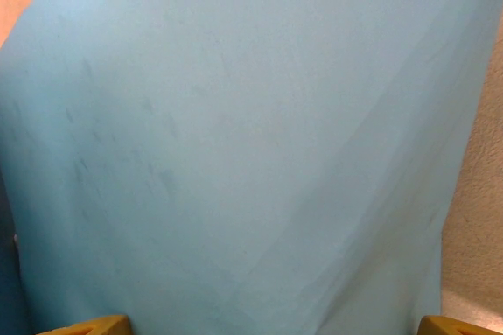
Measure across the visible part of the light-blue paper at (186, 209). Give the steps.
Actual size ~ 14.2 cm
Endpoints: (12, 209), (447, 209)
Apparent size = 447 - 12 = 435 px
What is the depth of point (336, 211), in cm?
8.6
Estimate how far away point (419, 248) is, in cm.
9.9
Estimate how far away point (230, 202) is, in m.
0.087
